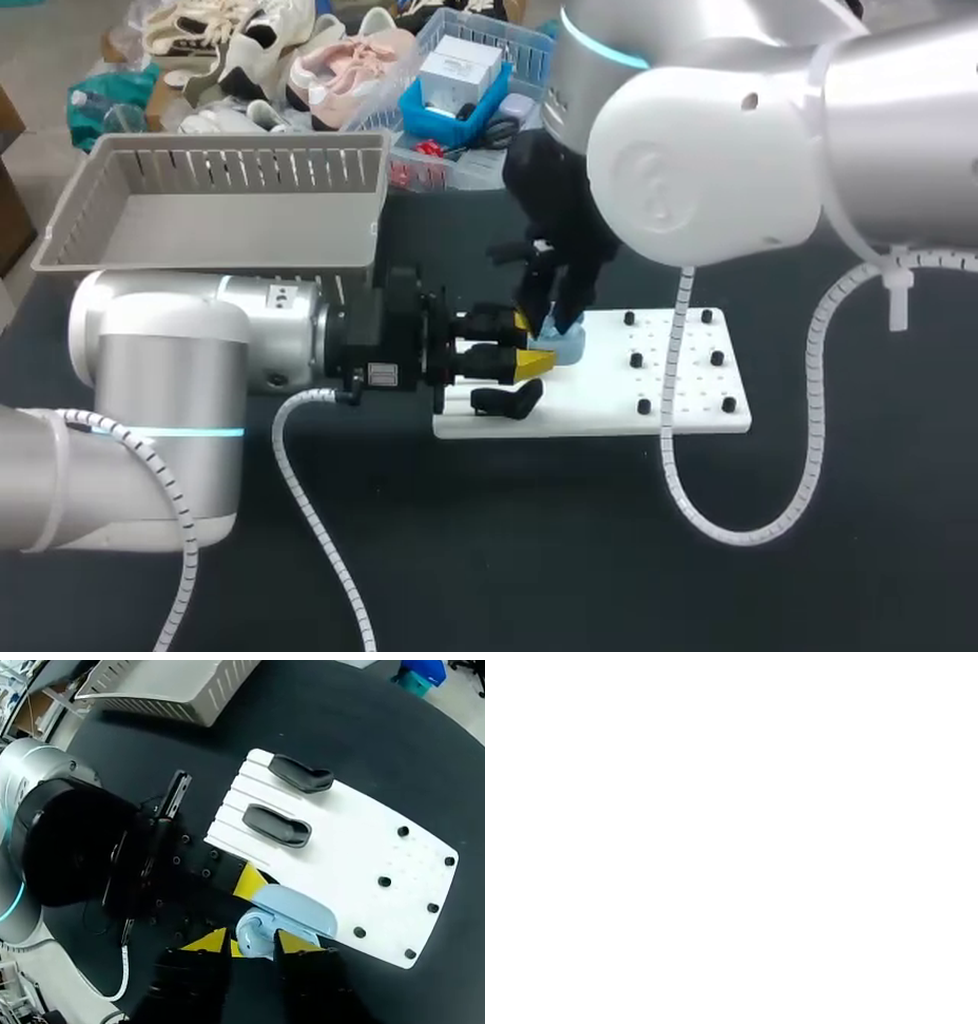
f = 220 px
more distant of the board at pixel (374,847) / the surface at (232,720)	The surface at (232,720)
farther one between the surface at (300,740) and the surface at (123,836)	The surface at (300,740)
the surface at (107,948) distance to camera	28.5 cm
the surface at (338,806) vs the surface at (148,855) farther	The surface at (338,806)
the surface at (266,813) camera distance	21.6 cm
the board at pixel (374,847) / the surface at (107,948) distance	41.1 cm
